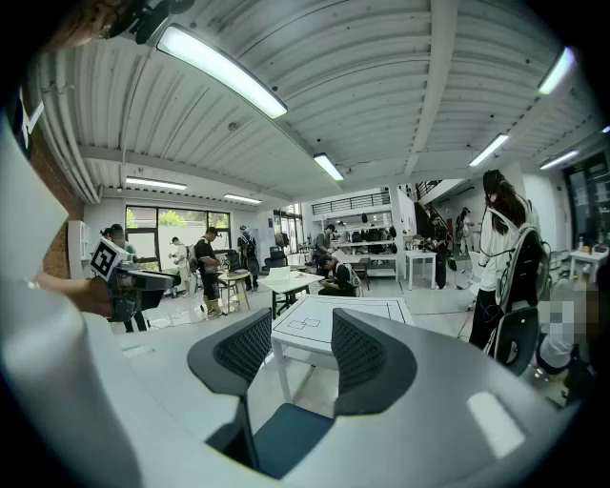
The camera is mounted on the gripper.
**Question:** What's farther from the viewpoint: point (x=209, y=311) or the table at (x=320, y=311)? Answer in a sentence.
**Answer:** Between point (x=209, y=311) and the table at (x=320, y=311), the greater distance from the camera belongs to point (x=209, y=311).

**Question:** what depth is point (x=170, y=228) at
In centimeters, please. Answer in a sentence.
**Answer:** The range from the camera to point (x=170, y=228) is 361 cm.

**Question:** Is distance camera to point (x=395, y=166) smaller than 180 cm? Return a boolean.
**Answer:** false

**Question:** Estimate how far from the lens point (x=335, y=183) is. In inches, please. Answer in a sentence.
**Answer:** The z-distance from the camera to point (x=335, y=183) is 137 in.

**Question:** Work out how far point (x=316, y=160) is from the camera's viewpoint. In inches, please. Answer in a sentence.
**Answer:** From the viewpoint of this photo, point (x=316, y=160) is 81 in away.

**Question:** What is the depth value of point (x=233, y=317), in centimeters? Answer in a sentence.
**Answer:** Point (x=233, y=317) appears at a camera distance of 226 cm.

